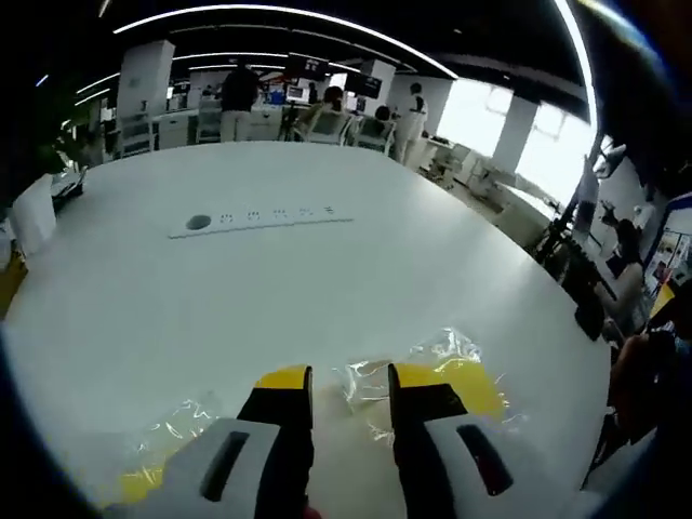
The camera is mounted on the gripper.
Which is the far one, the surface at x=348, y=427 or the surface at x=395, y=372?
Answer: The surface at x=348, y=427.
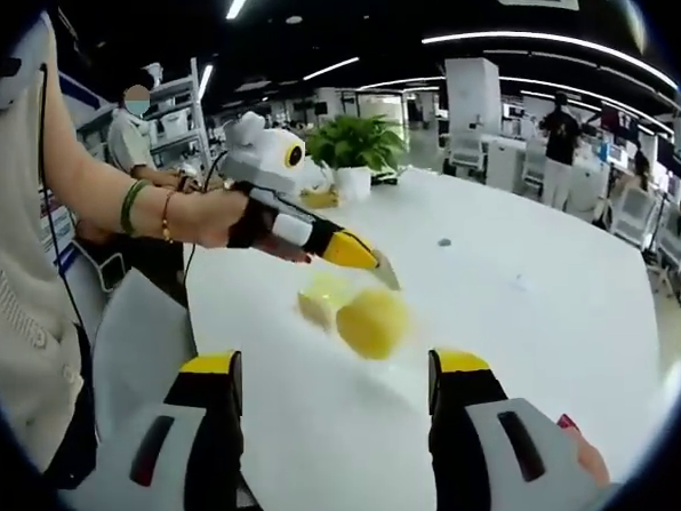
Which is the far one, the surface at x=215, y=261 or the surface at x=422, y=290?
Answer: The surface at x=215, y=261.
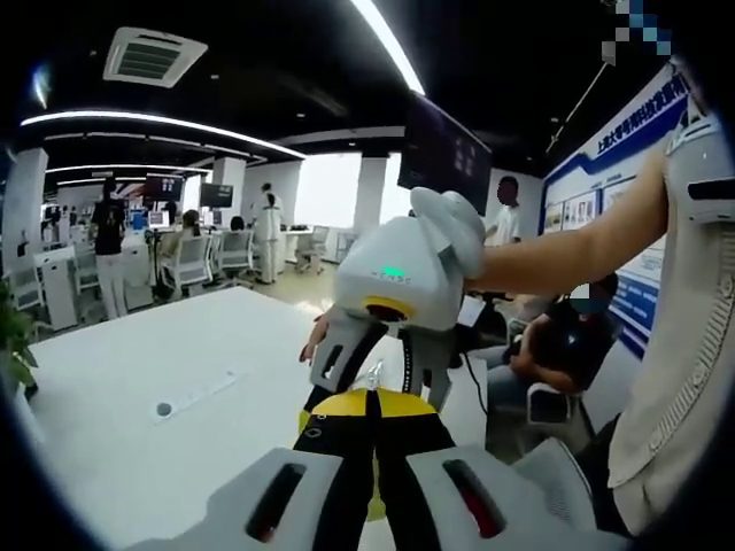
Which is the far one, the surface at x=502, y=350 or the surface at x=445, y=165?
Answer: The surface at x=502, y=350.
